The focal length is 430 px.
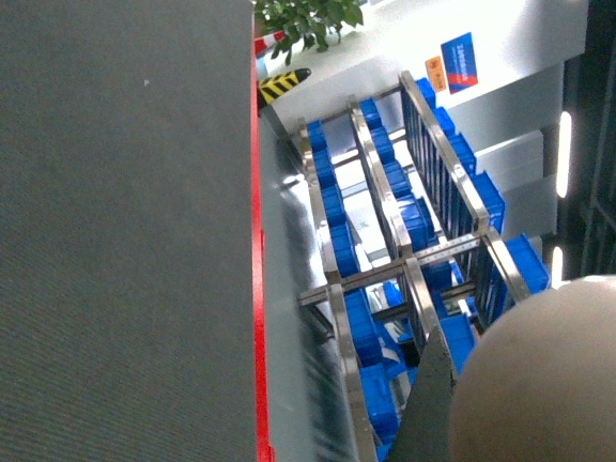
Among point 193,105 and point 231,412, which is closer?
point 231,412

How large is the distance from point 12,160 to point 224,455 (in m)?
0.244

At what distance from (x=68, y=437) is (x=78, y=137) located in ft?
0.672

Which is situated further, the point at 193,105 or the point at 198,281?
the point at 193,105

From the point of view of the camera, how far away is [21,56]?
302 millimetres

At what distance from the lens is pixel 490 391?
80 millimetres

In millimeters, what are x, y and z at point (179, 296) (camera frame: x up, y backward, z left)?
(-53, -348, 103)

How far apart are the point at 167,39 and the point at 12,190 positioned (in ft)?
1.267

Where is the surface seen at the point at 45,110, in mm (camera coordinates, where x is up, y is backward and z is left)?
(81, -301, 177)

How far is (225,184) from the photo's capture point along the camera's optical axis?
55.2 centimetres

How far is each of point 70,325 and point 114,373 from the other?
39 millimetres

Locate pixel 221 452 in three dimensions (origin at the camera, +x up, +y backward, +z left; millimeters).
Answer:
(-166, -320, 64)

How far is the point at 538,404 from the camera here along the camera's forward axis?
0.073 m

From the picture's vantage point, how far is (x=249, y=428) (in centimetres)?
36.8

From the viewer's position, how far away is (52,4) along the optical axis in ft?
1.170

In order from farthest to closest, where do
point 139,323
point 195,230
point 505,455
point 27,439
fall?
1. point 195,230
2. point 139,323
3. point 27,439
4. point 505,455

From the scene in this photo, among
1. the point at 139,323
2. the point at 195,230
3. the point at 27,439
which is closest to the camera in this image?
the point at 27,439

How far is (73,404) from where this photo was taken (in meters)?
0.231

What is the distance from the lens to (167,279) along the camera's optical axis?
345 millimetres

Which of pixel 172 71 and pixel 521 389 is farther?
pixel 172 71

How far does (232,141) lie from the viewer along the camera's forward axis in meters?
0.653

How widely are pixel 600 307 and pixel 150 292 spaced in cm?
29.6
